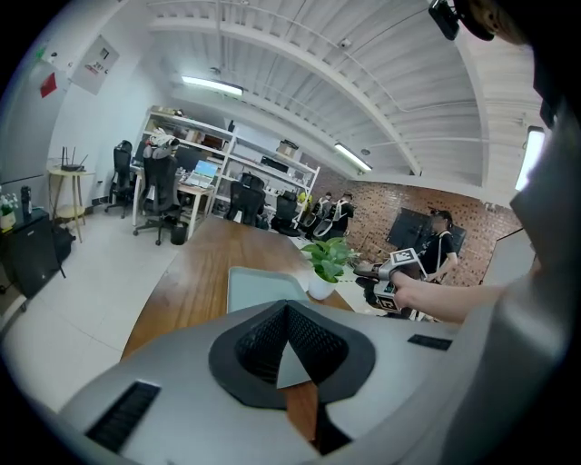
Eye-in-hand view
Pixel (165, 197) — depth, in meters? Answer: approximately 1.280 meters
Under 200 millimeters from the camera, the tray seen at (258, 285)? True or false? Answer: false
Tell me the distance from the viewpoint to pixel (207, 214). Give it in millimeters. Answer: approximately 2521 millimeters
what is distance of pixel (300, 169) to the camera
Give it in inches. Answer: approximately 134.5 inches
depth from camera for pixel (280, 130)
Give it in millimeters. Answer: approximately 3071 millimeters
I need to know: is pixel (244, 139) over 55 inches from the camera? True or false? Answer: true
